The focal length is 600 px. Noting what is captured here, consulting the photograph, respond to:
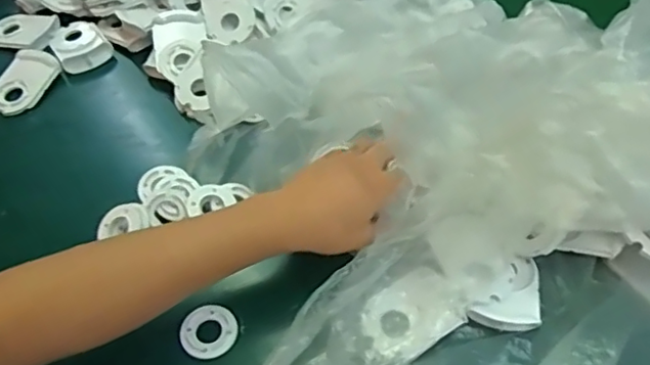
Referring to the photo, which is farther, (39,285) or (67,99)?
(67,99)

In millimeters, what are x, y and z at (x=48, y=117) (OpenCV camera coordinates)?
(-299, -71, 642)

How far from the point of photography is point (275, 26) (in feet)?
2.24

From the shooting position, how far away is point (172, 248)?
0.43m

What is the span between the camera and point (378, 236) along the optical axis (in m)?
0.49

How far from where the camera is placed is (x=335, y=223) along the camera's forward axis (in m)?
0.47

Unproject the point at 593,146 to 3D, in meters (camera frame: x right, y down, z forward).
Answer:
(0.170, -0.023, 0.384)

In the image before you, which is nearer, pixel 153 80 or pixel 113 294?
pixel 113 294

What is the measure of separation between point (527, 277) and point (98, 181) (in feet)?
1.32

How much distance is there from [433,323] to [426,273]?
0.140ft

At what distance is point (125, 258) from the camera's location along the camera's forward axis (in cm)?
42.1

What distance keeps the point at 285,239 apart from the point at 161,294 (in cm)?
10.0

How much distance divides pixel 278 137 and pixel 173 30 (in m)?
0.21

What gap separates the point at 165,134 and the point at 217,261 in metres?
0.22

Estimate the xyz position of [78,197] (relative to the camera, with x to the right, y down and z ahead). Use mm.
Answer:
(-234, 15, 563)

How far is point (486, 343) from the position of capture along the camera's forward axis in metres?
0.47

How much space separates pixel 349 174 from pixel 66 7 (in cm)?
46.7

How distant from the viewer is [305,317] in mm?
464

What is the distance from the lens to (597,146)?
0.38 meters

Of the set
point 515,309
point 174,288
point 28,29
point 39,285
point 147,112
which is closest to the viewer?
point 39,285

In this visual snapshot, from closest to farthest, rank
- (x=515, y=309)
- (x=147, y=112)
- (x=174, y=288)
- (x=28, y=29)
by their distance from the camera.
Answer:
(x=174, y=288), (x=515, y=309), (x=147, y=112), (x=28, y=29)

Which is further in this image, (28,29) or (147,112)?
(28,29)

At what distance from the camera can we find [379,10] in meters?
0.64
